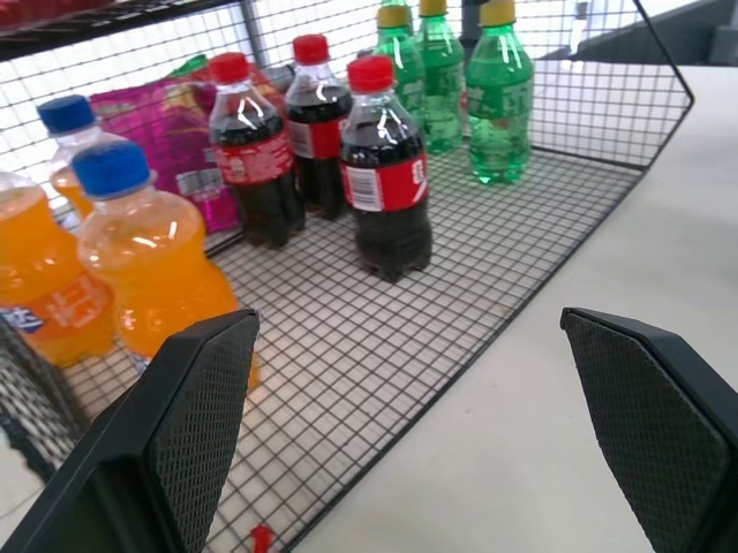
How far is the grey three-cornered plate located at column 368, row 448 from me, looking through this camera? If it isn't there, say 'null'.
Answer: null
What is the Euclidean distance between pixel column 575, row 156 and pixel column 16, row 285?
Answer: 0.507 meters
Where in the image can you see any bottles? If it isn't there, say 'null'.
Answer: column 381, row 184
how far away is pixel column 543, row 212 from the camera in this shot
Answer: 0.410 meters
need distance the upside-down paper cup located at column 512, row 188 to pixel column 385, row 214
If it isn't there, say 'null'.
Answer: null
